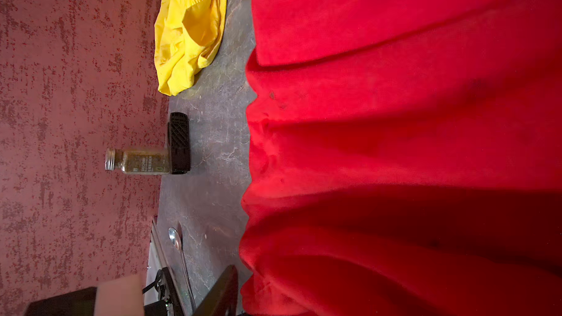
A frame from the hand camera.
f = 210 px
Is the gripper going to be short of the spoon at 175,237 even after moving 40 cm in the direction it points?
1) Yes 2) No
2) No

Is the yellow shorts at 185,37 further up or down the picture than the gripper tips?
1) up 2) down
1) up

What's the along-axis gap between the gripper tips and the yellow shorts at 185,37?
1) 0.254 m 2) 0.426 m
1) 0.254 m

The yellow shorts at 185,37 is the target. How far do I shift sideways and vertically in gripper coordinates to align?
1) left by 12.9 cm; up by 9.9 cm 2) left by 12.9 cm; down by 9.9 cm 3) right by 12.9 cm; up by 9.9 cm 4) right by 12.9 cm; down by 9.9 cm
1) left by 12.9 cm; up by 9.9 cm

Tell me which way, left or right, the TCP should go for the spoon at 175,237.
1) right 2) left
2) left

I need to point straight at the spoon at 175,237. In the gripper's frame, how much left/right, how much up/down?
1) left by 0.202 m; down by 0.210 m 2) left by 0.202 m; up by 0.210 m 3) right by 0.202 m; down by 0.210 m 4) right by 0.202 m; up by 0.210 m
1) left by 0.202 m; down by 0.210 m

